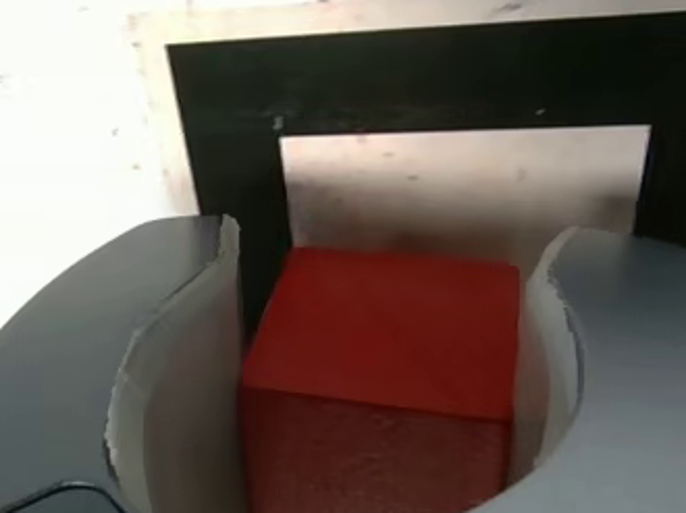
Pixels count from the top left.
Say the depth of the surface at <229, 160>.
about 15.2cm
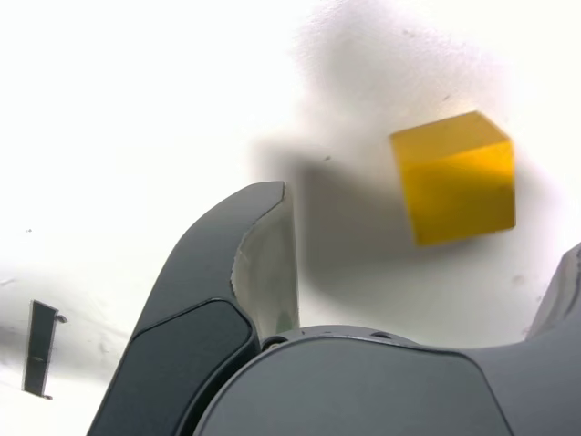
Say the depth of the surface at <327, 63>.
about 15.9cm
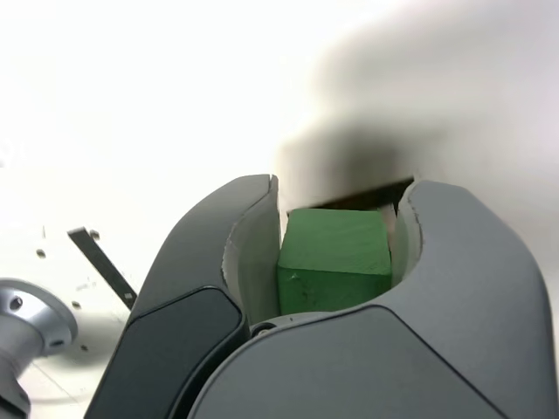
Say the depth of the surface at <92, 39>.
about 21.5cm
